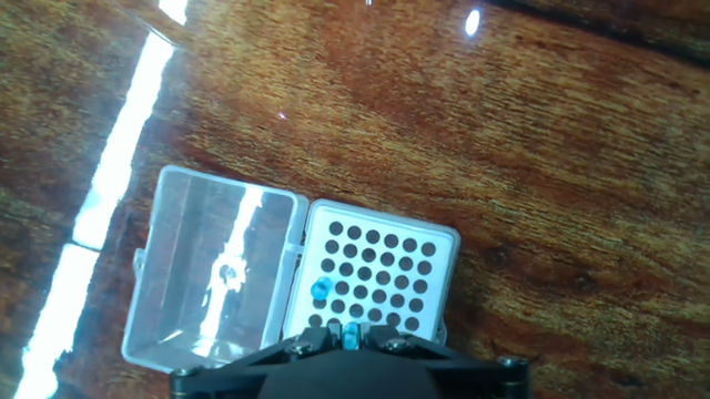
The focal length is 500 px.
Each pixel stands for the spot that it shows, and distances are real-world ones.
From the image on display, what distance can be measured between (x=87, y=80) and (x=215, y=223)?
129 millimetres

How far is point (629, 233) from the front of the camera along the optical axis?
12.89 inches

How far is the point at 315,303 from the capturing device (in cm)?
27.7

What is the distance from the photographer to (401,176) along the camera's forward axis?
332 millimetres

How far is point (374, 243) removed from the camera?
27.7cm

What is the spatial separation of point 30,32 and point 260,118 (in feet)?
0.55

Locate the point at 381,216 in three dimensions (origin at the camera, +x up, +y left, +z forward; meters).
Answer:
(-0.012, -0.013, 0.279)

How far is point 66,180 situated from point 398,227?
0.754 feet

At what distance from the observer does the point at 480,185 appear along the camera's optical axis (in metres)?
0.33

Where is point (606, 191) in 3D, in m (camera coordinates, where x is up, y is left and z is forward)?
(0.002, -0.161, 0.327)

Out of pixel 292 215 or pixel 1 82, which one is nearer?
pixel 292 215

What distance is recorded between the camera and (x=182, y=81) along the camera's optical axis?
0.34 m

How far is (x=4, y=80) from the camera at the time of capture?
13.37 inches

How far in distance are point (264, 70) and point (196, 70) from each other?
0.04 meters

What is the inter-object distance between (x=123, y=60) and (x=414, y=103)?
0.645 feet

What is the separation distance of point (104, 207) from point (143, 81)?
8.9 centimetres

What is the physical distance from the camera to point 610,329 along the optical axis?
328mm

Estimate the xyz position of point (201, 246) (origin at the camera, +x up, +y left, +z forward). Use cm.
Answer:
(-3.5, 10.5, 33.6)

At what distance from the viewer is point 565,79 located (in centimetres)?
32.7
